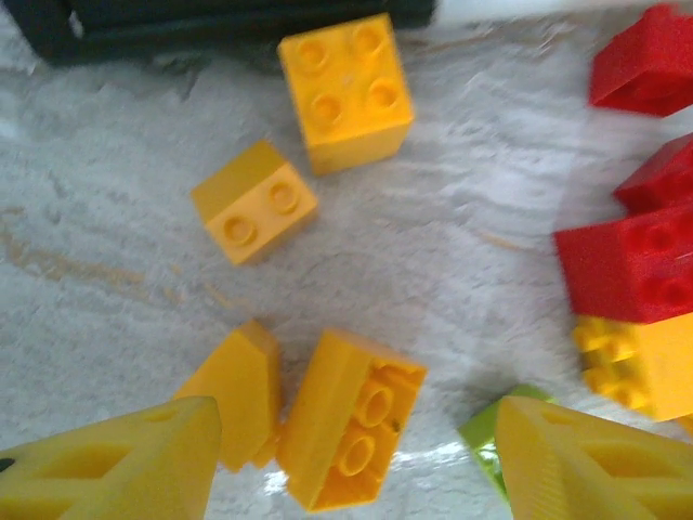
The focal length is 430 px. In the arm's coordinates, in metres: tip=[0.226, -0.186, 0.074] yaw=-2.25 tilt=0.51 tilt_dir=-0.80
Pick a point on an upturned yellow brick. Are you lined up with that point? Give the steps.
Upturned yellow brick: at (357, 407)
Where the gripper would land: (351, 389)
Error right in the picture ≈ 0.003 m
Error up in the picture ≈ -0.007 m
Picture right, in the arm's axes = (cos(yaw), sin(yaw)) = (cos(-2.25), sin(-2.25)) = (-0.628, -0.778)
Picture up, in the arm's axes = (-sin(yaw), cos(yaw)) = (0.778, -0.628)
Move = error right × picture right + error up × picture up = 0.003 × (-0.628, -0.778) + (-0.007) × (0.778, -0.628) = (-0.007, 0.002) m
Target = tip + move = (0.226, -0.186) + (-0.007, 0.002) = (0.219, -0.184) m
Distance to move = √((-0.007)² + 0.002²) = 0.007 m
Lined up (within 0.02 m)? 0.007 < 0.02, so yes
